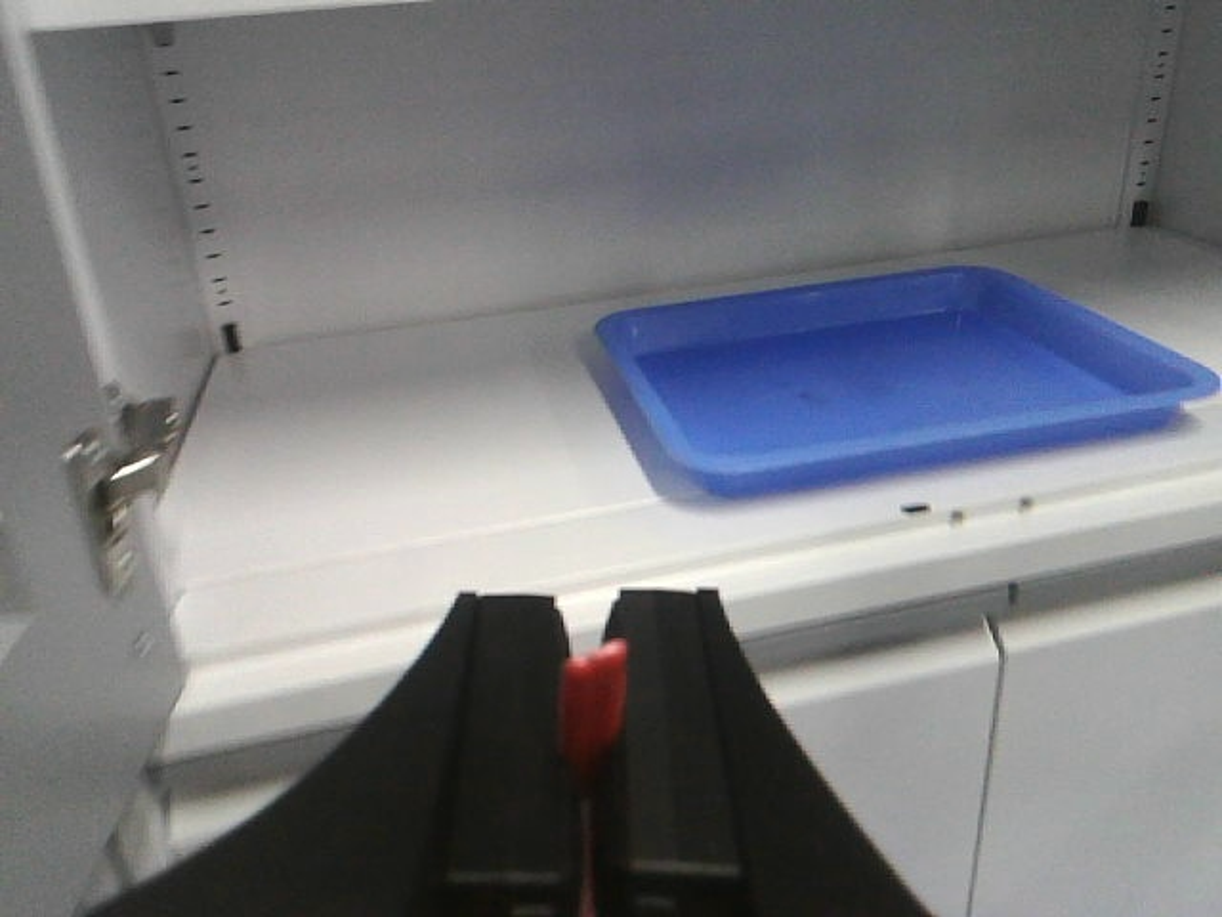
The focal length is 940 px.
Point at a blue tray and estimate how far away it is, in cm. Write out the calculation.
Location: (778, 390)
Endpoints: (640, 408), (1147, 339)
Apparent span = sqrt((1147 - 640)**2 + (408 - 339)**2) = 512 px
Physical span ~ 32.8 cm
Distance = focal length * physical span / apparent span = 940 * 32.8 / 512 = 60.2 cm
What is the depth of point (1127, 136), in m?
0.902
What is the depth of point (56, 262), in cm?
32.7
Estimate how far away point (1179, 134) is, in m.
0.886
